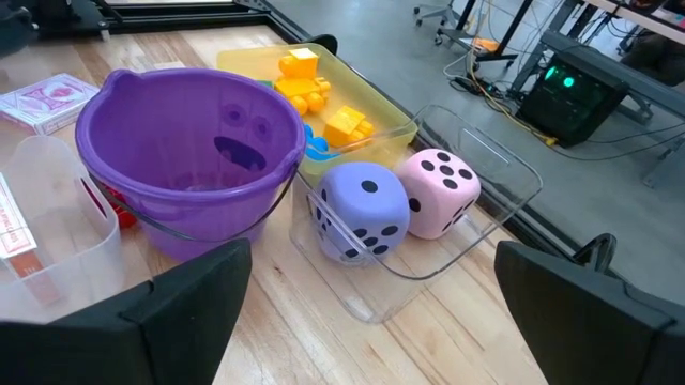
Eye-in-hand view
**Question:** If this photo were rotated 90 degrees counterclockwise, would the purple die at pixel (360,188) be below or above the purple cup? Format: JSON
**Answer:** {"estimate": "above"}

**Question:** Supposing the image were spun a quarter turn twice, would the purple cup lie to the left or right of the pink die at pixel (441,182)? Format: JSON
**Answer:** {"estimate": "right"}

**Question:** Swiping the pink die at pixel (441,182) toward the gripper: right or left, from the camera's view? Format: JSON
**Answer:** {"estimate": "left"}

